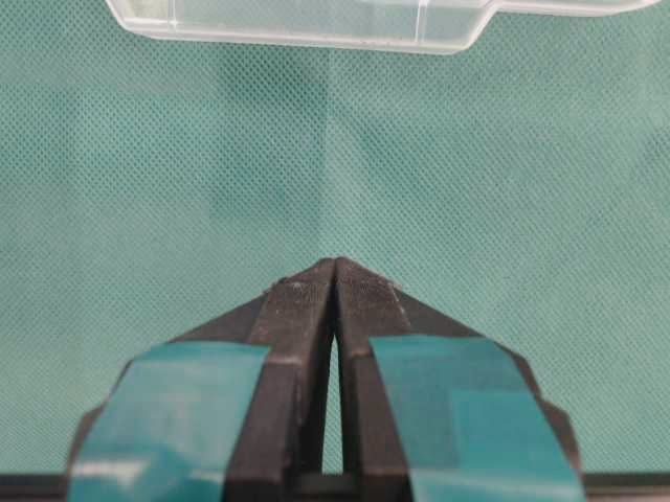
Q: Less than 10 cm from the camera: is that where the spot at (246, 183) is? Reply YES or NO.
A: NO
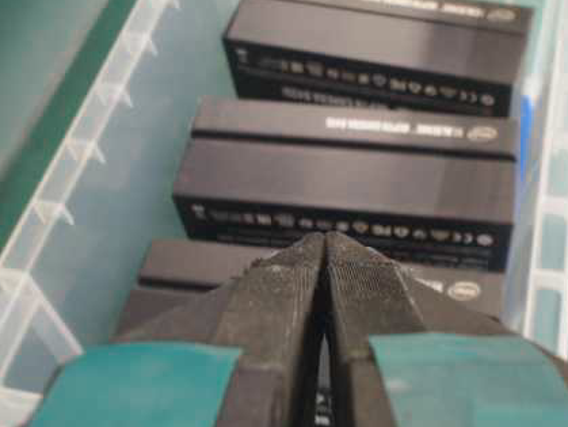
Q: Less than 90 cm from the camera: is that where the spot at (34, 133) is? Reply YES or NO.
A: YES
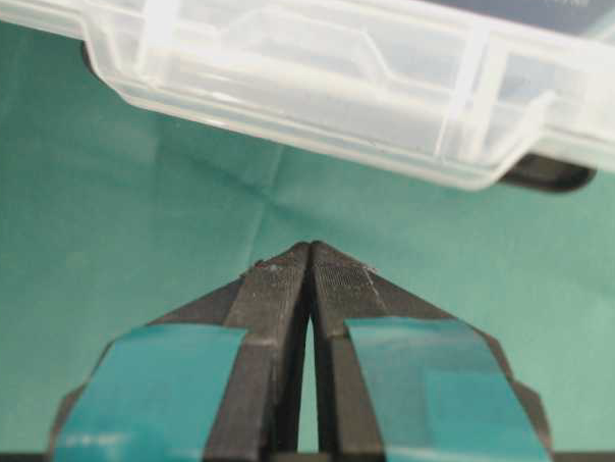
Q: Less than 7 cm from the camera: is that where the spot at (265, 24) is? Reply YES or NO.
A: NO
